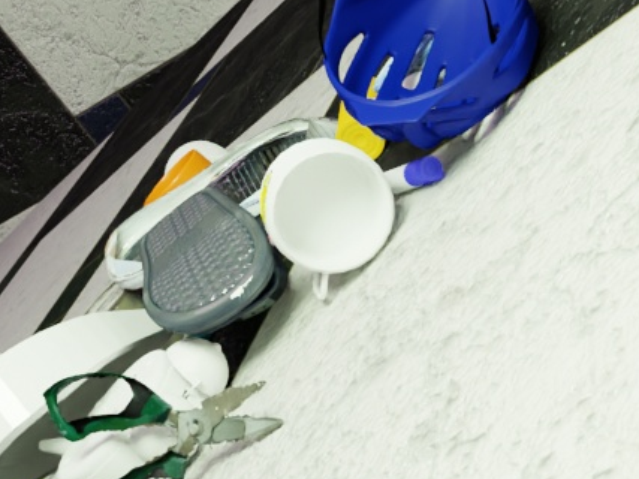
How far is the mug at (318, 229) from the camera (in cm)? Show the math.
Opposite edges: (281, 153), (371, 260)
Real size across the view ≈ 10.2 cm
Size in pixels = sqrt((371 - 281)^2 + (260 - 153)^2) = 140 px
Focal length ≈ 1370 px
Depth = focal length * real size / size in pixels = 1370 * 10.2 / 140 = 99.8 cm
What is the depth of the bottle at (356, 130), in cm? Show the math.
Opposite edges: (338, 110), (383, 152)
Real size across the view ≈ 5.5 cm
Size in pixels = sqrt((383 - 338)^2 + (152 - 110)^2) = 62 px
Depth = focal length * real size / size in pixels = 1370 * 5.5 / 62 = 121.5 cm
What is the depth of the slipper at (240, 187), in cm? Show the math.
Opposite edges: (114, 283), (324, 118)
Real size across the view ≈ 24.9 cm
Size in pixels = sqrt((324 - 114)^2 + (283 - 118)^2) = 267 px
Depth = focal length * real size / size in pixels = 1370 * 24.9 / 267 = 127.8 cm
